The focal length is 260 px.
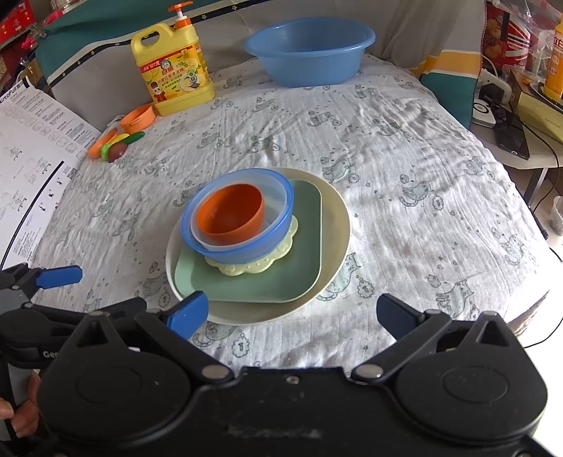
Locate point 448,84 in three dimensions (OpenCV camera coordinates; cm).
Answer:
(33.5, -31.6, 42.1)

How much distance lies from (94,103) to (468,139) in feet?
3.291

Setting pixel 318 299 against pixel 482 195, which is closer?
pixel 318 299

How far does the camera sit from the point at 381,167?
0.977 ft

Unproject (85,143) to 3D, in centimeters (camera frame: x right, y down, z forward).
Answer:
(-66.3, -28.2, 61.2)

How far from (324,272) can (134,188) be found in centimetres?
35.1

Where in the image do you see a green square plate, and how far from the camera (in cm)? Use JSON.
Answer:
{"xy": [302, 267], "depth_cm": 22.0}

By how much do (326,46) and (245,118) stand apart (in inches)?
12.63

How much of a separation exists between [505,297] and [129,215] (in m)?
0.468

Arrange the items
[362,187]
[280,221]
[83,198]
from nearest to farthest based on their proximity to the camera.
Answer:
[280,221] < [362,187] < [83,198]

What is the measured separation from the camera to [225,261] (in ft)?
0.684

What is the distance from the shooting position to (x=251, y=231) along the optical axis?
8.36 inches

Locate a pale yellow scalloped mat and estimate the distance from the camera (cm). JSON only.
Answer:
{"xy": [246, 269], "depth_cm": 22.6}

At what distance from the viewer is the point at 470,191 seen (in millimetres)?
256

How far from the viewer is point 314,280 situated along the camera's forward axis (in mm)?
203

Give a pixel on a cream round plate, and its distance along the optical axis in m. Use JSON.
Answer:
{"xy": [337, 225], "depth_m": 0.235}

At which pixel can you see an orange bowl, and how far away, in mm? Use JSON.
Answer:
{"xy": [230, 214], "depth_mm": 254}

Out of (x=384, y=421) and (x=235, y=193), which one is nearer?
(x=384, y=421)

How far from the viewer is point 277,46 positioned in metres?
0.522

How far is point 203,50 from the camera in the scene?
543 millimetres

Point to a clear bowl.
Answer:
(278, 207)

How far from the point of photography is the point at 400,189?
0.899 ft
